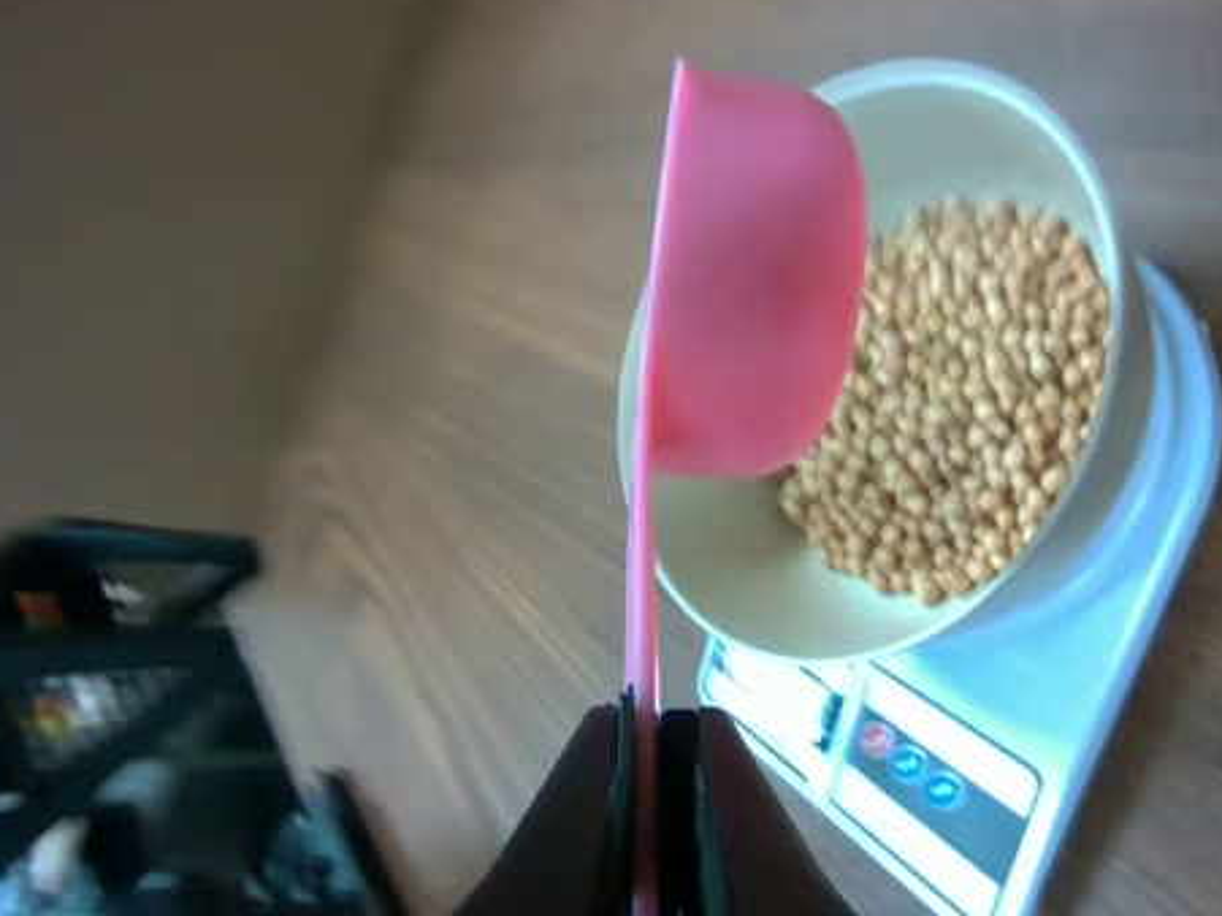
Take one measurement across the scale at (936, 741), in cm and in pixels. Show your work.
Physical size: about 17.1 cm
Edges: (829, 814), (1218, 469)
Apparent size = sqrt((1218 - 829)^2 + (814 - 469)^2) = 520 px
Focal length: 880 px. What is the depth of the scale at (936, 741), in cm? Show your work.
Distance from the camera = focal length * physical size / apparent size = 880 * 17.1 / 520 = 28.9 cm
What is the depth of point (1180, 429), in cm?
24.0
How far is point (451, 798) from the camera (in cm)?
53.0
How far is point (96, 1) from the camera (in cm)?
76.7
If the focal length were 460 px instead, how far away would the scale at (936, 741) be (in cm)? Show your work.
Distance from the camera = focal length * physical size / apparent size = 460 * 17.1 / 520 = 15.1 cm
